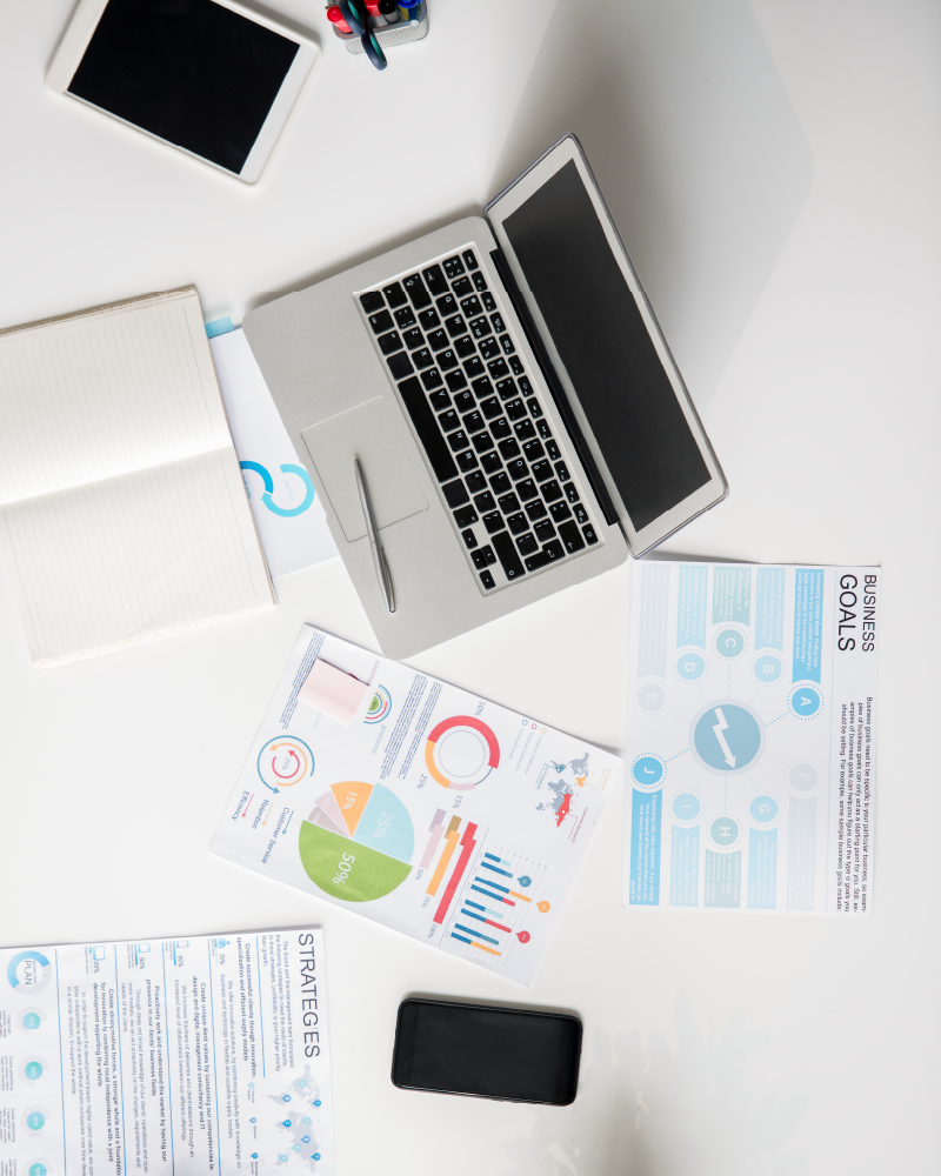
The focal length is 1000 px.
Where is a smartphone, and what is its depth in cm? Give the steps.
Pixel: (486, 1051)
Edges: (396, 1042), (578, 1061)
Apparent span = √((578 - 396)² + (1061 - 1042)²) = 183 px
Physical span ≈ 16.2 cm
Distance = focal length · physical span / apparent span = 1000 · 16.2 / 183 = 88.5 cm
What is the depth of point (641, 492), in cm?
78.7
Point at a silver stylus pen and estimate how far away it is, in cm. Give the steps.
Pixel: (374, 540)
Edges: (354, 458), (392, 612)
Apparent span = √((392 - 354)² + (612 - 458)²) = 159 px
Physical span ≈ 13.2 cm
Distance = focal length · physical span / apparent span = 1000 · 13.2 / 159 = 83.0 cm
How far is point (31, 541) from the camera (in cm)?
86.4
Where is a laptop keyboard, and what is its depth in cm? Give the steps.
Pixel: (478, 420)
Edges: (416, 272), (541, 568)
Apparent span = √((541 - 416)² + (568 - 272)²) = 321 px
Physical span ≈ 27.1 cm
Distance = focal length · physical span / apparent span = 1000 · 27.1 / 321 = 84.4 cm
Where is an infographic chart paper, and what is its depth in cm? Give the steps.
Pixel: (419, 809)
Edges: (253, 746), (578, 866)
Apparent span = √((578 - 253)² + (866 - 746)²) = 346 px
Physical span ≈ 30.8 cm
Distance = focal length · physical span / apparent span = 1000 · 30.8 / 346 = 89.0 cm
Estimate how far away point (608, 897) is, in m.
0.896
